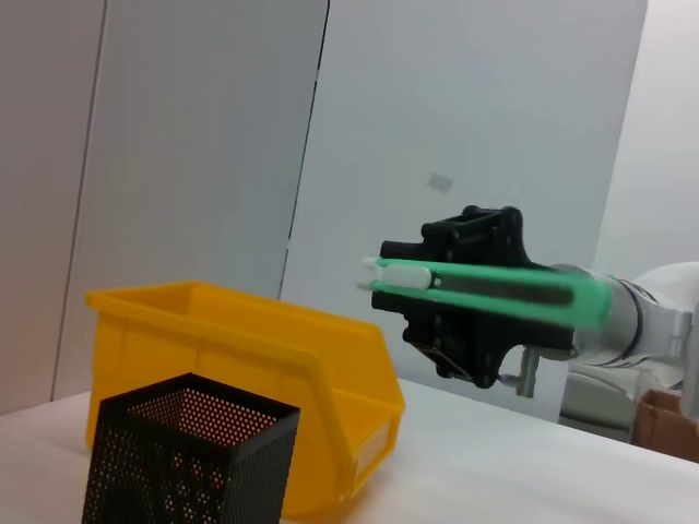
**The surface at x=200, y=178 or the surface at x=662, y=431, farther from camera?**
the surface at x=662, y=431

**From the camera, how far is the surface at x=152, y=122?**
0.63m

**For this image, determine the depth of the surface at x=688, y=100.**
2.53m

